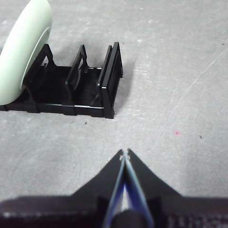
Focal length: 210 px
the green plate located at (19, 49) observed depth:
0.292 metres
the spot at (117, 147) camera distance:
0.347 metres
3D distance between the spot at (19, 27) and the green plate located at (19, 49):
0.027 metres
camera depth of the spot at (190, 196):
0.287 metres
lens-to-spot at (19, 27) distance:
0.283 metres
